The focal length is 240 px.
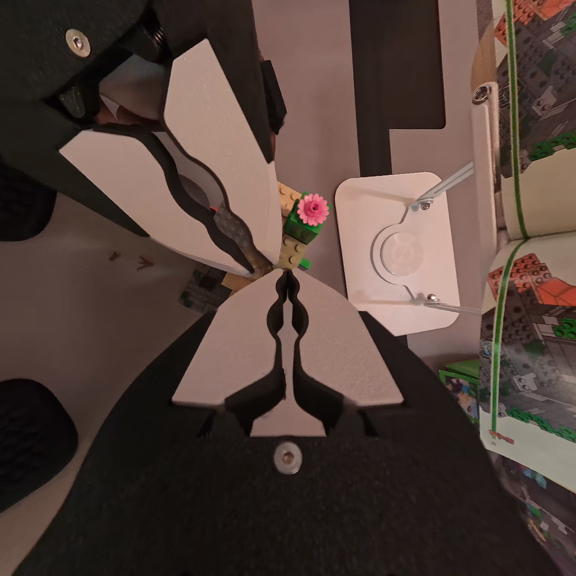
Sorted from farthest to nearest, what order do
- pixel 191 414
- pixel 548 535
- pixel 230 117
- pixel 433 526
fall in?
pixel 548 535
pixel 230 117
pixel 191 414
pixel 433 526

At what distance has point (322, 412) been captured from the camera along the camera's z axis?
0.071 metres

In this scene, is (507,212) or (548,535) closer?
(507,212)

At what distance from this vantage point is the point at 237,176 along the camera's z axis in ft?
0.327

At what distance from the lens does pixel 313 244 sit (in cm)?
33.3

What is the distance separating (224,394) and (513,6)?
287mm

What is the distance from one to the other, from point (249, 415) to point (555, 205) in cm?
21.0

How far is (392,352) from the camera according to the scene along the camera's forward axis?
0.078m

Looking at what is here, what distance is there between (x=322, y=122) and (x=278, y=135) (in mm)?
66

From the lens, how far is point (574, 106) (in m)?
0.139

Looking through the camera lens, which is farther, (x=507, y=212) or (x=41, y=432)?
(x=41, y=432)

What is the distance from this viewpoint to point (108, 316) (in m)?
0.300

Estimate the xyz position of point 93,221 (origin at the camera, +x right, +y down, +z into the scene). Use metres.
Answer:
(-0.240, -0.082, 0.298)

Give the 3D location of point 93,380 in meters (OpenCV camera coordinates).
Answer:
(-0.240, 0.113, 0.297)

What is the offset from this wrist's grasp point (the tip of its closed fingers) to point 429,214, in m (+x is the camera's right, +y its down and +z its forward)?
(0.204, -0.098, 0.204)

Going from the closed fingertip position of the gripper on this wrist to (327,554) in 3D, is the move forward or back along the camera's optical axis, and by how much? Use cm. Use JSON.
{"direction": "back", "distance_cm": 10.6}

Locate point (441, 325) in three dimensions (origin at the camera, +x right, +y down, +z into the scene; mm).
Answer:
(224, 55, 352)

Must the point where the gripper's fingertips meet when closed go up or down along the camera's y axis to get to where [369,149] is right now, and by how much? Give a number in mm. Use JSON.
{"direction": "up", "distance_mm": 187}

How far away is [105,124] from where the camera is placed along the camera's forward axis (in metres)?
0.089

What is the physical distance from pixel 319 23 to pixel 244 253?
0.395 metres

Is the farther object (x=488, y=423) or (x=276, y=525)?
(x=488, y=423)

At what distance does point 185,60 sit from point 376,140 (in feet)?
1.116

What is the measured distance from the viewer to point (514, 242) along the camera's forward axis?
0.166 meters

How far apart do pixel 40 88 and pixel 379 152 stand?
1.197 feet

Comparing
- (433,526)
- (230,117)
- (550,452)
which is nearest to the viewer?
(433,526)

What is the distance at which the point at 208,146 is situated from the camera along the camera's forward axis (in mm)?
92

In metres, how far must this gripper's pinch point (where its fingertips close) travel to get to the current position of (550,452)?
0.201
